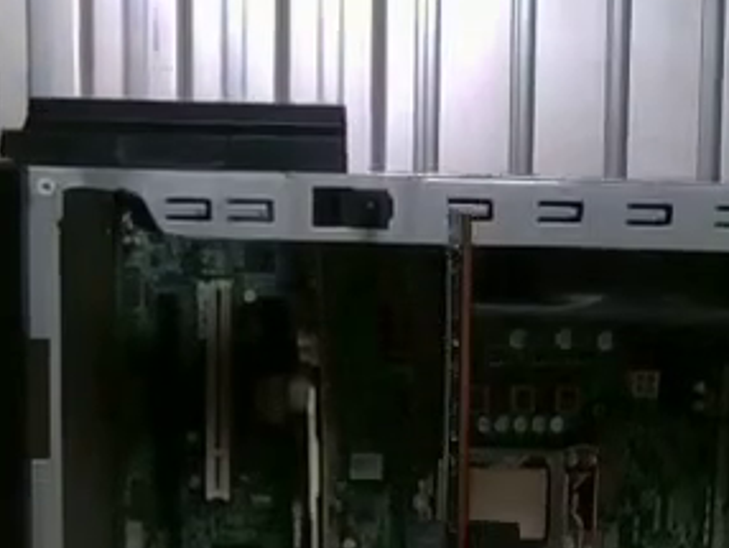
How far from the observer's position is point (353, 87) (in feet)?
1.356

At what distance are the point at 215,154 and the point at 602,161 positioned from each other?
20.6 cm

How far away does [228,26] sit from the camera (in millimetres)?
411

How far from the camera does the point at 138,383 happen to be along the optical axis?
405 millimetres

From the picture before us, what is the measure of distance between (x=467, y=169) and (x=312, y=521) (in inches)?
6.24

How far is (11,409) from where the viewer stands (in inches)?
10.02

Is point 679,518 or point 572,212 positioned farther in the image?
point 679,518

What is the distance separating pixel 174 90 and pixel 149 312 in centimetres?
9.1

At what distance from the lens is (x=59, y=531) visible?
0.853 feet

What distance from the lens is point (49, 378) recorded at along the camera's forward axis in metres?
0.256

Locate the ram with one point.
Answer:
(460, 353)

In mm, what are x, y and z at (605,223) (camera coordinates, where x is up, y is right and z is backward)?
(13, 59, -247)

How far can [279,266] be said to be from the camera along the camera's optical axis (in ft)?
1.316

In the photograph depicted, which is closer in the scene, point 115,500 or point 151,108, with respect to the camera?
point 151,108

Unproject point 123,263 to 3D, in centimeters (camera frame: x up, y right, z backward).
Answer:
(0.4, -9.6, -40.4)

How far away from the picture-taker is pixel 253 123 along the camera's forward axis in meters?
0.275

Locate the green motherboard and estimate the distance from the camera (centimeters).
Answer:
(582, 429), 41.1 centimeters

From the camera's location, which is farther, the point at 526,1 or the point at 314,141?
the point at 526,1

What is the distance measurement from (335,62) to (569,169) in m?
0.106
